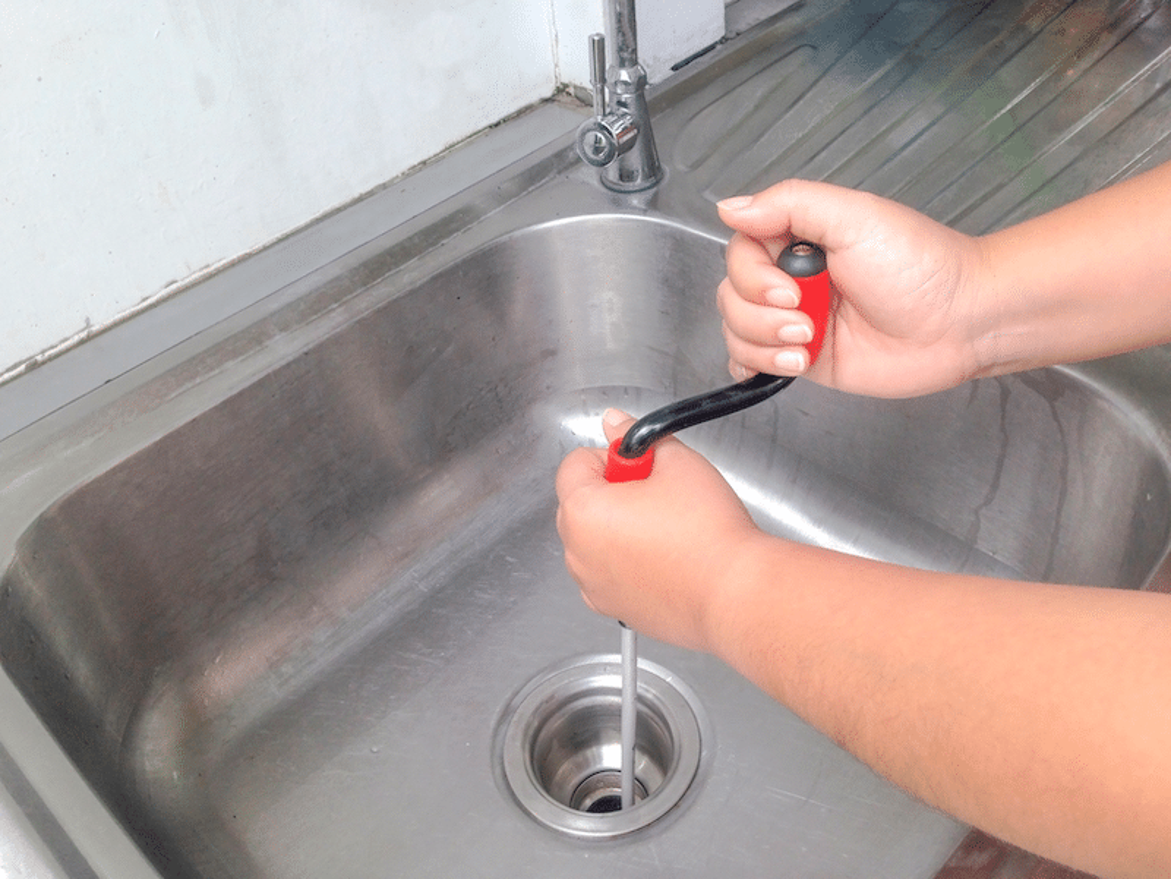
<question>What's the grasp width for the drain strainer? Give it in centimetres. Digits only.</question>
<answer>11.3</answer>
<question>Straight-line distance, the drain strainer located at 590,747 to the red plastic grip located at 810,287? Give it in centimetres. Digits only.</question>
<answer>32.3</answer>
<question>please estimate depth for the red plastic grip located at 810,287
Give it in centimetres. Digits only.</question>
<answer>64.6</answer>
